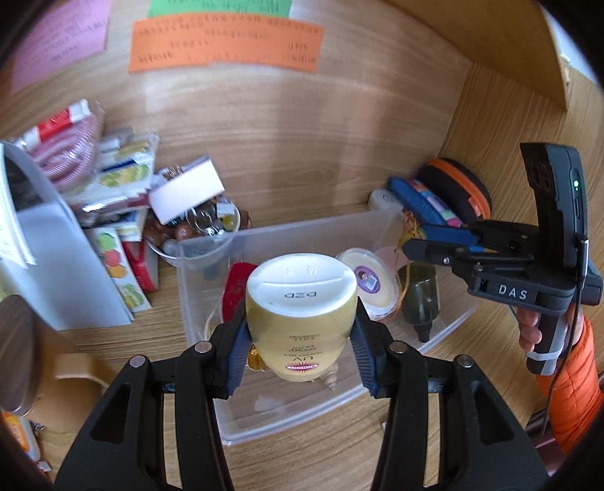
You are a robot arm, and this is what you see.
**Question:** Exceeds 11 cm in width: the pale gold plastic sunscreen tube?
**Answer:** Nope.

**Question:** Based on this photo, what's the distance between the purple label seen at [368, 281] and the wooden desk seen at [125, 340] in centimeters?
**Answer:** 24.5 cm.

